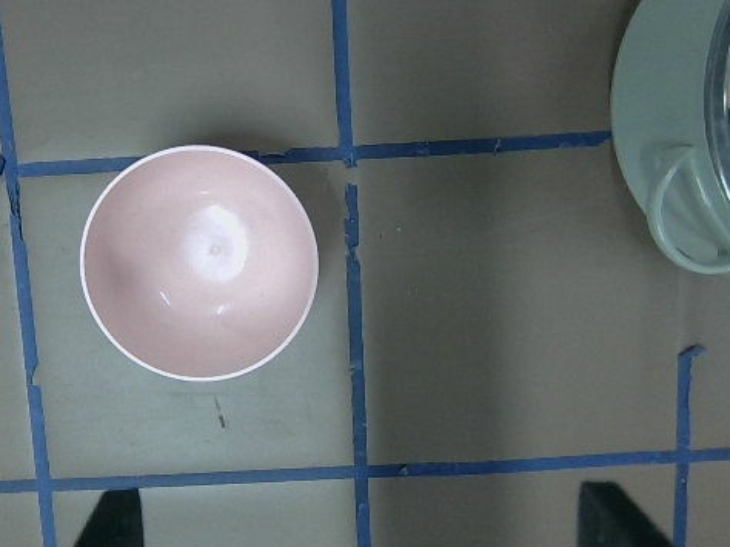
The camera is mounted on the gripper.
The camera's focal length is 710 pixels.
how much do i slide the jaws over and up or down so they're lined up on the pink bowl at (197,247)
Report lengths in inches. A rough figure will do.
left 3 inches, up 1 inch
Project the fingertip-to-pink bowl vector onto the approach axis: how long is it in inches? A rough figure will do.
14 inches
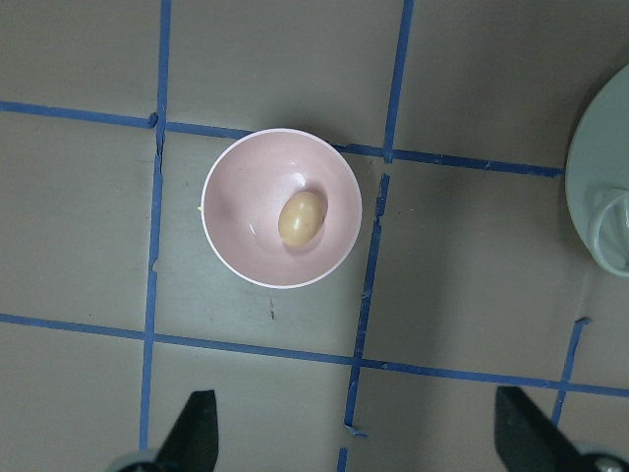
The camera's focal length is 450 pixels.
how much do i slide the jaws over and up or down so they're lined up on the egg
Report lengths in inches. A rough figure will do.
left 1 inch, up 2 inches
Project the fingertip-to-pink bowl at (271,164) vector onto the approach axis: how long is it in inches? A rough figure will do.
13 inches
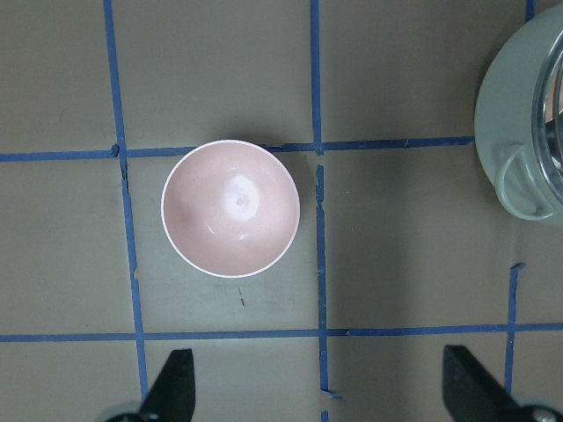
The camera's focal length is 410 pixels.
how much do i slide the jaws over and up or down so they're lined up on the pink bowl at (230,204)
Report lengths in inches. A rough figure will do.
left 3 inches, up 1 inch
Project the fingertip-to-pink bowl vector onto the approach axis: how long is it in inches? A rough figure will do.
13 inches
